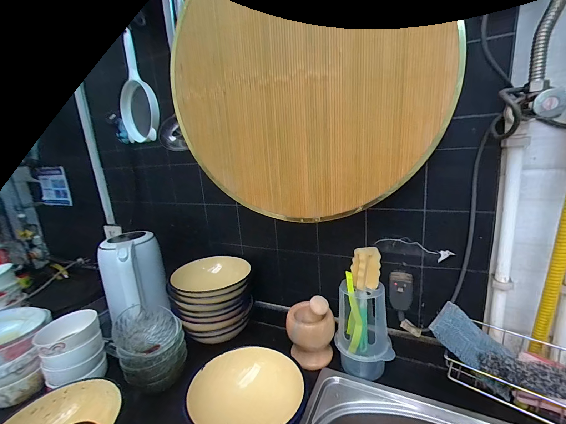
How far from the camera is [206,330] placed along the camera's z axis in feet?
1.982

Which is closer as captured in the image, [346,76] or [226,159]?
[346,76]

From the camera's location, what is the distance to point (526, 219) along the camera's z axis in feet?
1.484

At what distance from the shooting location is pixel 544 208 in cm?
43.9

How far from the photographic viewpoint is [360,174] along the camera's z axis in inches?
17.58

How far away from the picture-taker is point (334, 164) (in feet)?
1.485

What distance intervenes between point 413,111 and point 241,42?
0.955 feet

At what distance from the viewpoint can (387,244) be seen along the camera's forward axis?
0.564 metres

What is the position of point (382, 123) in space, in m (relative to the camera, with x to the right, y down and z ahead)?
(0.154, -0.138, 0.420)

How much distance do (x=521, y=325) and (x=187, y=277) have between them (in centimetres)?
67.4

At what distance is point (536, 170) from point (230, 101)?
0.509 metres

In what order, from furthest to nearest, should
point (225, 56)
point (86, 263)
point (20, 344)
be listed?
point (86, 263) > point (20, 344) > point (225, 56)

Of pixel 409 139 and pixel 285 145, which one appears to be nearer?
pixel 409 139

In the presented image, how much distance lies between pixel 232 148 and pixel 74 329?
1.645ft

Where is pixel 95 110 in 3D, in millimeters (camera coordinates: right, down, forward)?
(-620, -334, 896)

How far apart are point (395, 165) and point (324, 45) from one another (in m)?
0.215

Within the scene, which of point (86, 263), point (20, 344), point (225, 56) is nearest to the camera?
point (225, 56)

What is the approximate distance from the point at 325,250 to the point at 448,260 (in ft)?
0.800

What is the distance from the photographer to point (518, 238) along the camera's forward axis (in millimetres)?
463

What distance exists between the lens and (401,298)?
0.534 meters

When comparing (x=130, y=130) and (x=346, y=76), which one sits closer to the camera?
(x=346, y=76)

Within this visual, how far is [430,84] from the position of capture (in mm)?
394

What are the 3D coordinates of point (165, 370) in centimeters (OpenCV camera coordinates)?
(-22.6, 30.4, 52.2)
